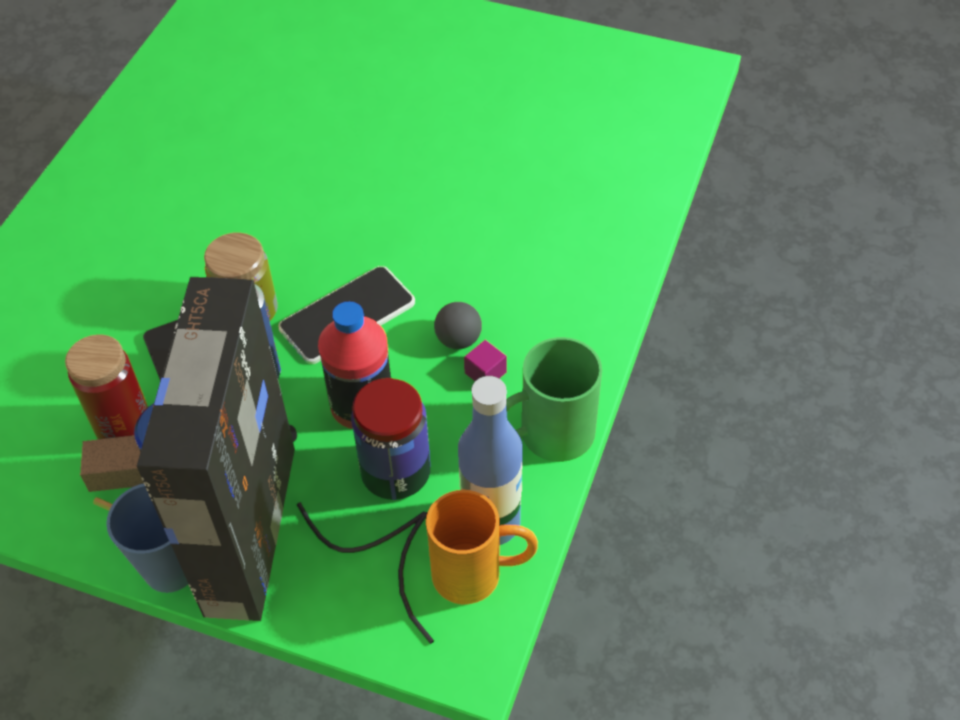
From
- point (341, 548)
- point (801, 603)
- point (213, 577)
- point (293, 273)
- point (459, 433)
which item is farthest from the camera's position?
point (801, 603)

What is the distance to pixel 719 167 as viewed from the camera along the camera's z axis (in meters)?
2.523

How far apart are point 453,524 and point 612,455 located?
923mm

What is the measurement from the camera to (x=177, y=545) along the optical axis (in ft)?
3.656

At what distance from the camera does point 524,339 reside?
1430 mm

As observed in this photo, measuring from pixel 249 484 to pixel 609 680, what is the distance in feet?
3.016

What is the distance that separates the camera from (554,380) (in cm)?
134.6

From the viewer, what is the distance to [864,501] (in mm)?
2067

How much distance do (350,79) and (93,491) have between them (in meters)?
0.674

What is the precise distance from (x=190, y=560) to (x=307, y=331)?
0.369 meters

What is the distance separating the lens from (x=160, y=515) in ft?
3.517

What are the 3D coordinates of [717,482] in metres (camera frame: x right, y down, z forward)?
(0.392, 0.202, 2.092)

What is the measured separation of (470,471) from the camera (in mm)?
1171

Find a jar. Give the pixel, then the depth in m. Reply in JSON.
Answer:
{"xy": [105, 386], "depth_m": 1.264}

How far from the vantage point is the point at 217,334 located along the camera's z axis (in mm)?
1085

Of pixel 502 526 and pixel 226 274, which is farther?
pixel 226 274

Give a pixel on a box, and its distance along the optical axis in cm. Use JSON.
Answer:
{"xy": [110, 464], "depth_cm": 129.8}

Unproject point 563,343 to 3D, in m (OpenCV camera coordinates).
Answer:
(0.085, -0.017, 1.294)

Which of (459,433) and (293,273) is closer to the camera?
(459,433)
